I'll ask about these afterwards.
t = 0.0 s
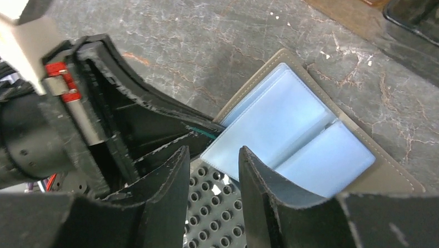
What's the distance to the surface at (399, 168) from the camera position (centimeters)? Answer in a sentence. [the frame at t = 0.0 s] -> It's about 17.4 cm away.
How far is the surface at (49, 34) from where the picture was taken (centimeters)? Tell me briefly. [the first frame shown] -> About 12.6 cm.
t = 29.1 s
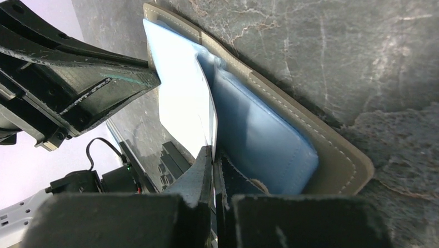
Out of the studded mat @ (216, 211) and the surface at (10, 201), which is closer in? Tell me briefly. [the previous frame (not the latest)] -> The surface at (10, 201), it seems.
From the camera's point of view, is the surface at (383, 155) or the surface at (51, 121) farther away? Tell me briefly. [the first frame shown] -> Probably the surface at (383, 155).
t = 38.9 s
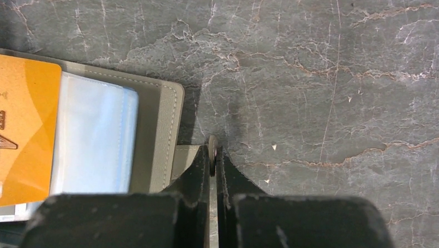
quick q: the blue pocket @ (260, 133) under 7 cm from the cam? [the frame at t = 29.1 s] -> no
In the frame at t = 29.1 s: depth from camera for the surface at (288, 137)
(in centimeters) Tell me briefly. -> About 9.7 cm.
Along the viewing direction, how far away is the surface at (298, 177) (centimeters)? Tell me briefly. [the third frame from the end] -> Looks like 18.6 cm.
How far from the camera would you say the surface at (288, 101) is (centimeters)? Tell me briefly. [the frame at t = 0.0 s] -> Looks like 17.8 cm.
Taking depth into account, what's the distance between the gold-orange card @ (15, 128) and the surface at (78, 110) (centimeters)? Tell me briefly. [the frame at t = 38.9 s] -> Roughly 3.2 cm in a straight line.
